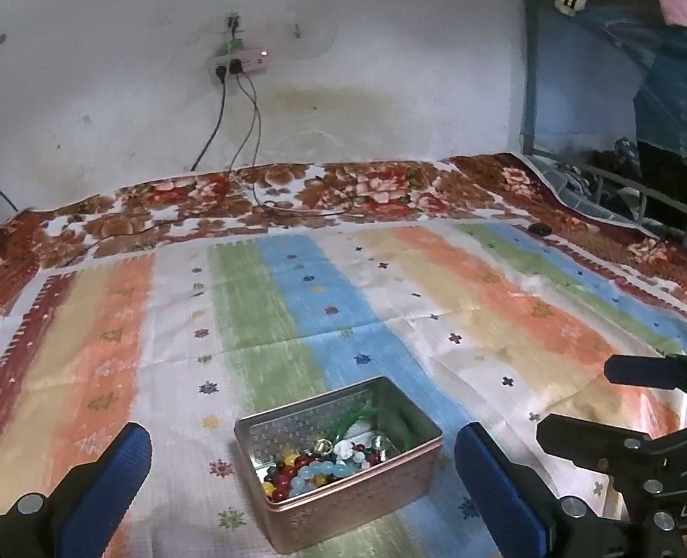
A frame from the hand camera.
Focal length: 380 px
Guess how far point x=8, y=420 is from the lens.
(a) 29.4 centimeters
(b) 19.4 centimeters
-> (a) 29.4 centimeters
Compute the depth of point x=320, y=229 in camera coordinates.
(a) 223.9 centimeters
(b) 57.4 centimeters
(c) 90.3 centimeters
(d) 142.2 centimeters
-> (c) 90.3 centimeters
From this vantage point, how far off is point x=368, y=62?
(a) 117.1 centimeters
(b) 77.0 centimeters
-> (a) 117.1 centimeters
Give the depth of point x=182, y=141 relative to the camera.
(a) 109.3 centimeters
(b) 58.7 centimeters
-> (a) 109.3 centimeters
What is the true 3D distance from point x=320, y=229 to point x=198, y=338?
(a) 48.9 centimeters
(b) 87.6 centimeters
-> (a) 48.9 centimeters
I need to know if point x=159, y=351 is closer than 60 centimeters to the camera.
(a) No
(b) Yes
-> (b) Yes
Estimate, in the real 3D scene, the distance from point x=182, y=141 to point x=159, y=351.
(a) 17.5 centimeters
(b) 30.1 centimeters
(c) 89.2 centimeters
(d) 51.8 centimeters
-> (c) 89.2 centimeters
What is the distance between point x=33, y=383 and point x=8, y=420, measured point to point?
(a) 3.9 centimeters
(b) 7.5 centimeters
(c) 14.5 centimeters
-> (b) 7.5 centimeters
